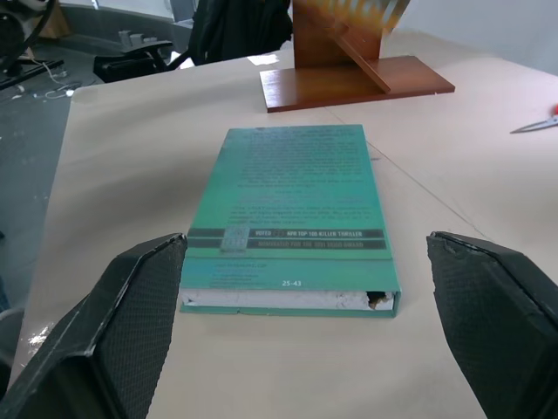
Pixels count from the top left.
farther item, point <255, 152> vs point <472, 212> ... point <255, 152>
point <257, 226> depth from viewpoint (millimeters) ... 273
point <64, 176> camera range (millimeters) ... 420
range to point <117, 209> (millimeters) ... 356
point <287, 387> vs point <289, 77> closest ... point <287, 387>
